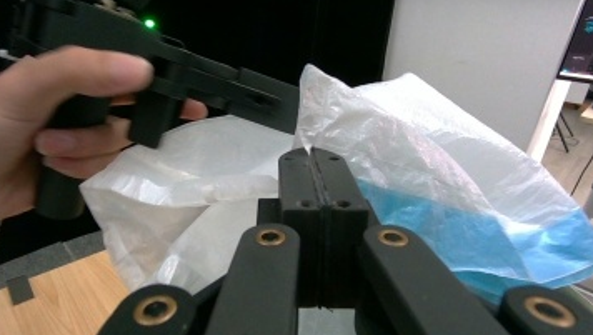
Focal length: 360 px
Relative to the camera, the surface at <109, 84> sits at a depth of 14cm.
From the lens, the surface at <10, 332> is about 36cm away.
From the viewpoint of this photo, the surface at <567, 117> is 390cm away.
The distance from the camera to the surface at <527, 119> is 160cm.
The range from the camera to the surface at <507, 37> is 156cm.
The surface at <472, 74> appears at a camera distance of 167cm.
